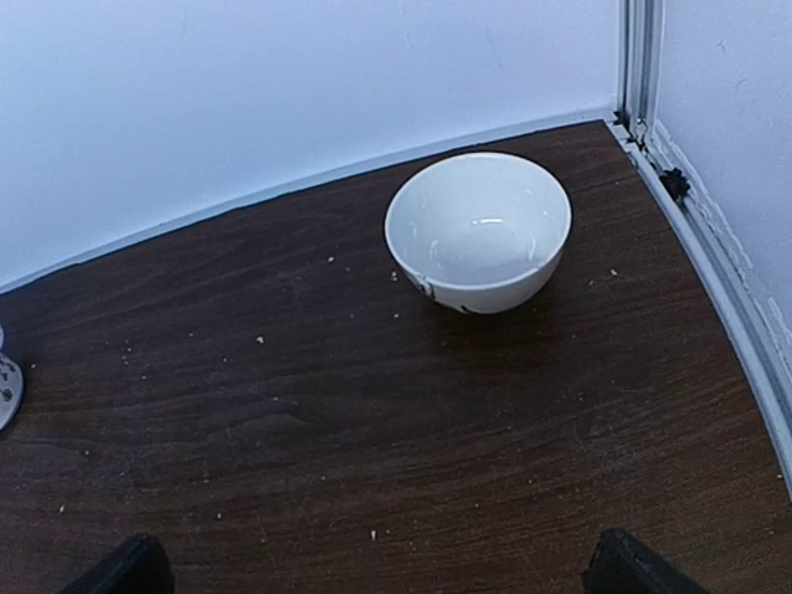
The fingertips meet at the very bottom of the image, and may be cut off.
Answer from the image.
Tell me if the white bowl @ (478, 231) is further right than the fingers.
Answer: yes
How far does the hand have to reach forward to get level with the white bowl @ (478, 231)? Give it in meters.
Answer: 0.283 meters
